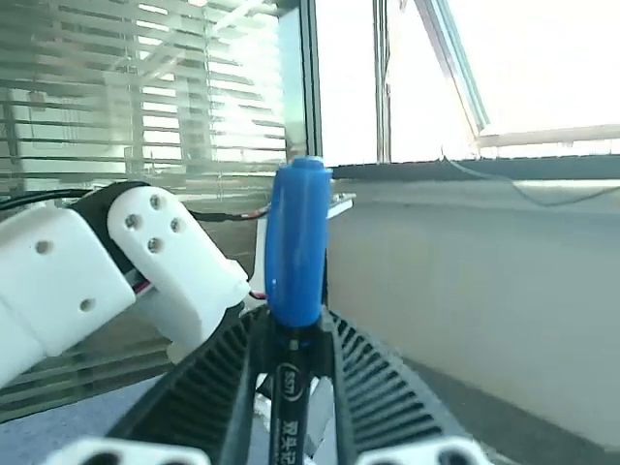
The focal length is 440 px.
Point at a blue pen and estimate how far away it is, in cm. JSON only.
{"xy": [295, 242], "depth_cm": 11.1}
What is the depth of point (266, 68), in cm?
71.8
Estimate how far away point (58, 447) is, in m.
0.487
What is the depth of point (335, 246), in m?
0.787
